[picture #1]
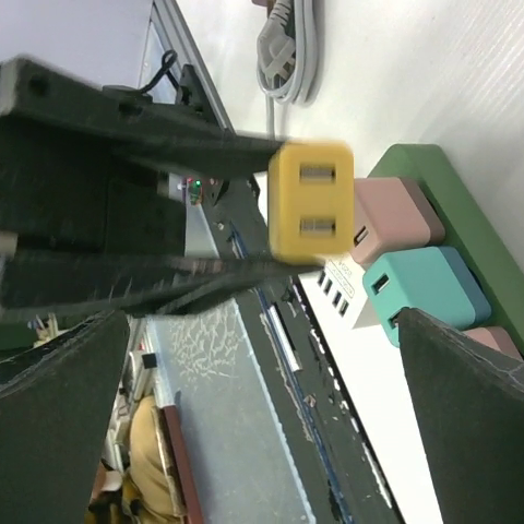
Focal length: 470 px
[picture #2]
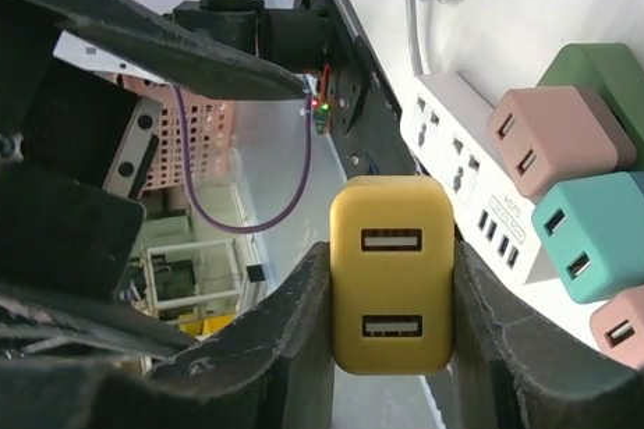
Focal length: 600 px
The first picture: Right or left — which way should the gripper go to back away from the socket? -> left
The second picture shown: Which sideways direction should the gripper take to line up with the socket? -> right
